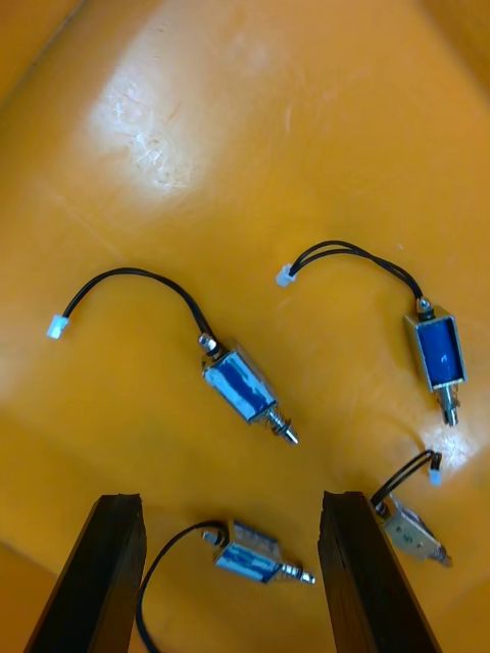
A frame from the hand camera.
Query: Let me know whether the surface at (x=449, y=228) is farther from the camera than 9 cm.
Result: Yes
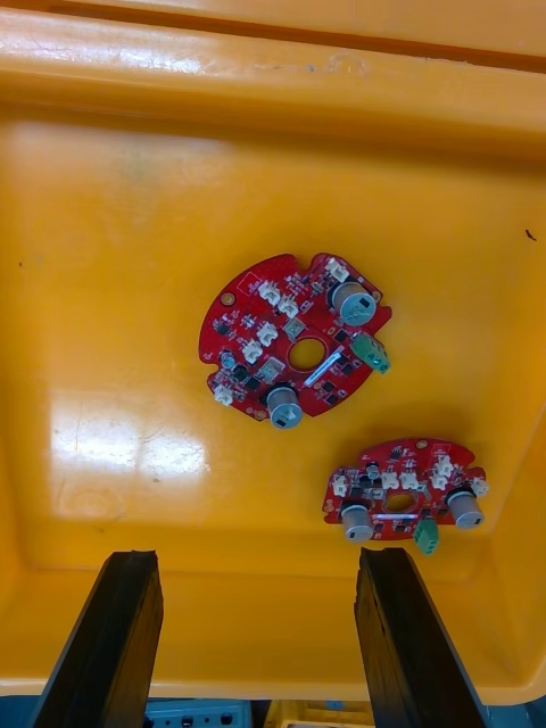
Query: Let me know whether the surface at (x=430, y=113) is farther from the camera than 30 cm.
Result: No
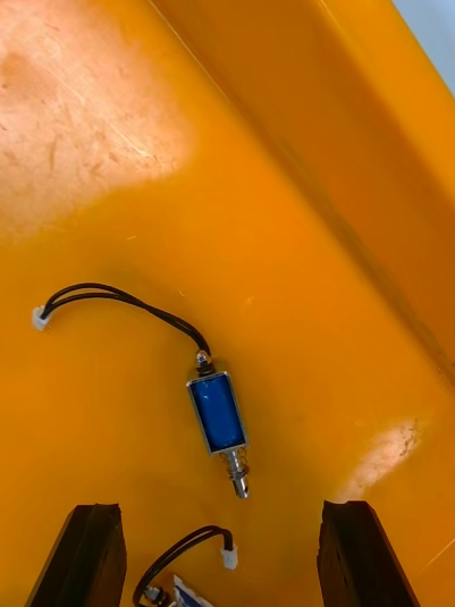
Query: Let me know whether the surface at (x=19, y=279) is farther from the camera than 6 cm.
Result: Yes
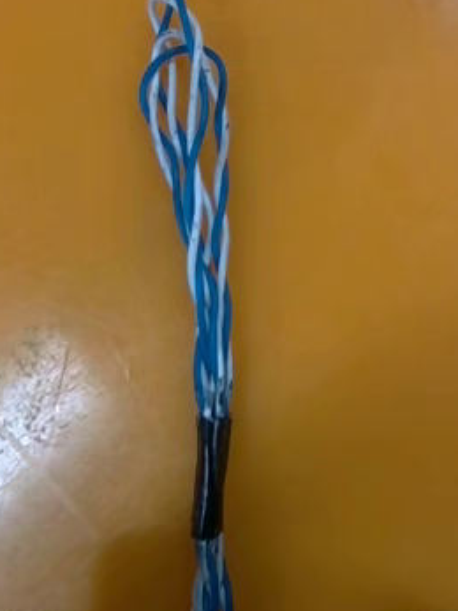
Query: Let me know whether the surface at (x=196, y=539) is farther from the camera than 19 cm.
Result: No
